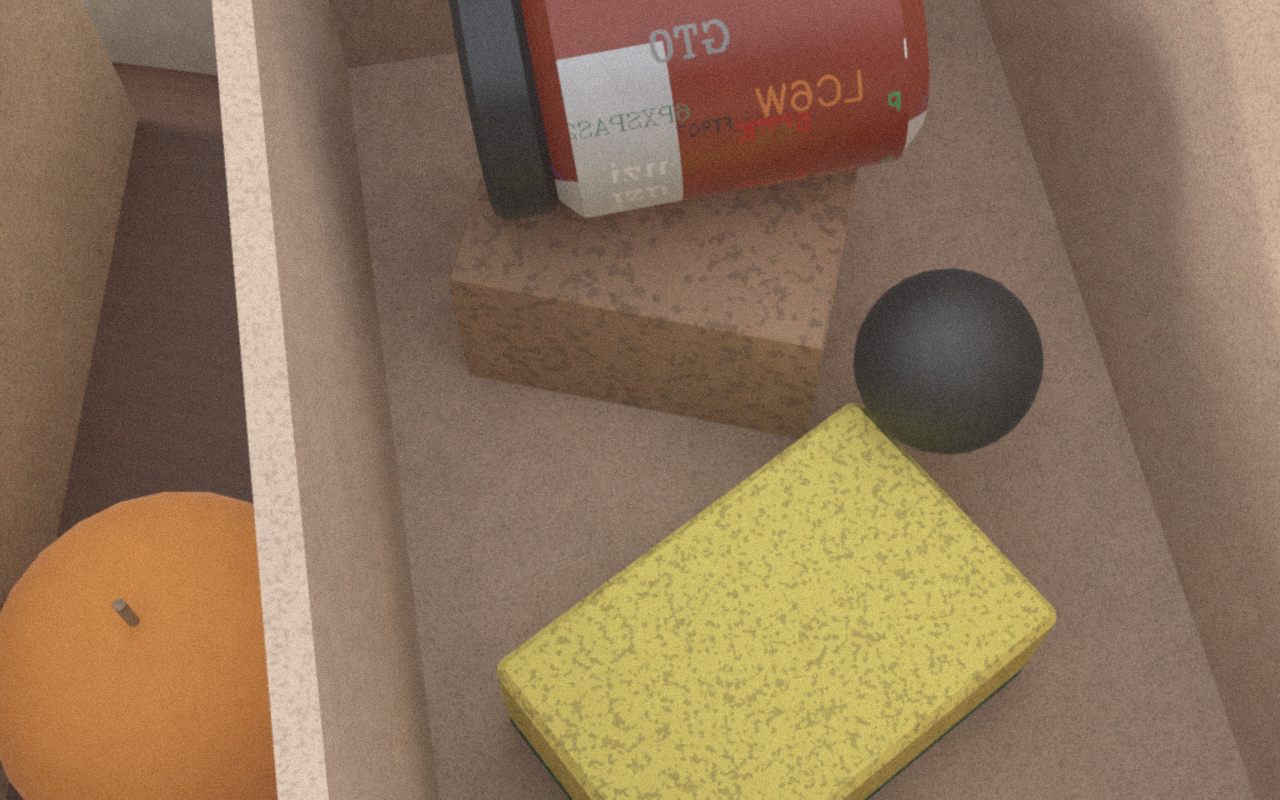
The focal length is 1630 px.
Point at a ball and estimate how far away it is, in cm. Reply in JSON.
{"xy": [948, 361], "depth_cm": 35.4}
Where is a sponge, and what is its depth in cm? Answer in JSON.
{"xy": [781, 637], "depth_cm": 35.6}
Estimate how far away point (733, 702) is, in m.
0.35
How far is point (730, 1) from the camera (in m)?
0.34
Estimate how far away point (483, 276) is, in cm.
38.3
